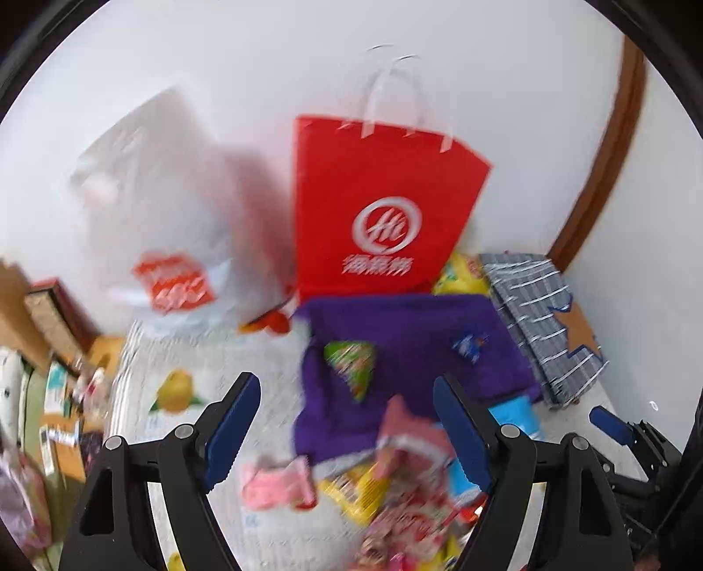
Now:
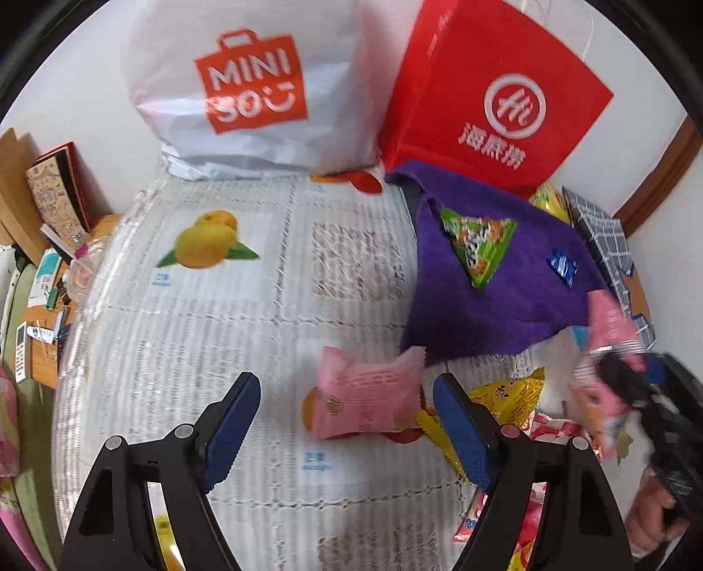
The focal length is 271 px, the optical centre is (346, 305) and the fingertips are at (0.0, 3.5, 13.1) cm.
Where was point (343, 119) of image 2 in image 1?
[244, 291]
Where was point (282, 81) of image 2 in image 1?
[192, 280]
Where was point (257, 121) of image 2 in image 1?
[186, 307]
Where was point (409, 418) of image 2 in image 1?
[303, 496]
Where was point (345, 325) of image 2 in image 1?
[262, 444]
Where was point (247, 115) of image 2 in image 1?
[177, 304]
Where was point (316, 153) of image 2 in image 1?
[234, 315]
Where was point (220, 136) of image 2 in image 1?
[166, 316]
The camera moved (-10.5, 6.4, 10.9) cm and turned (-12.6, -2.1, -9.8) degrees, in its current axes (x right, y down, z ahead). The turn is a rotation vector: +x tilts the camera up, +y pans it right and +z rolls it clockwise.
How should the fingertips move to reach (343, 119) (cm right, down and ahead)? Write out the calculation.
Same point in image 1: (244, 291)
Lens distortion: too large to triangulate
Depth: about 20.7 cm
Right of the camera: about -0.3 cm
Down from the camera: about -17.2 cm
Offset = (right, down, depth) - fingertips = (-0.3, -17.2, 20.7) - (0.0, 3.5, 13.1) = (-0.3, -20.7, 7.6) cm
Between the fingers? no
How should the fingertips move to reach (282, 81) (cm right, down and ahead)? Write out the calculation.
Same point in image 1: (192, 280)
Lens distortion: too large to triangulate
Depth: about 16.0 cm
Right of the camera: about -5.3 cm
Down from the camera: about -18.3 cm
Offset = (right, down, depth) - fingertips = (-5.3, -18.3, 16.0) - (0.0, 3.5, 13.1) = (-5.3, -21.8, 2.9) cm
Between the fingers? no
